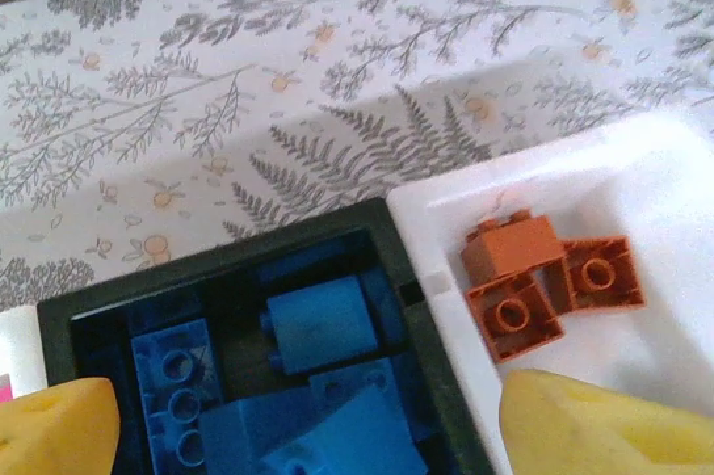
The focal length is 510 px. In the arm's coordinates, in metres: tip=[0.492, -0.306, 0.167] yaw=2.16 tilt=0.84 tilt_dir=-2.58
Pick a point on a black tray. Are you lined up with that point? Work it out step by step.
Black tray: at (204, 259)
Going straight down, the gripper lands at: (302, 412)
Error right in the image ≈ -0.031 m
Error up in the image ≈ 0.047 m
Image right, in the arm's axes = (cos(yaw), sin(yaw)) = (cos(2.16), sin(2.16)) = (-0.556, 0.831)
Image up, in the arm's axes = (-sin(yaw), cos(yaw)) = (-0.831, -0.556)
Move = error right × image right + error up × image up = -0.031 × (-0.556, 0.831) + 0.047 × (-0.831, -0.556) = (-0.022, -0.052) m
New position = tip + move = (0.492, -0.306) + (-0.022, -0.052) = (0.470, -0.358) m
Distance to move = √((-0.022)² + (-0.052)²) = 0.056 m
Lined up (within 0.02 m)? 0.056 ≥ 0.02, so no
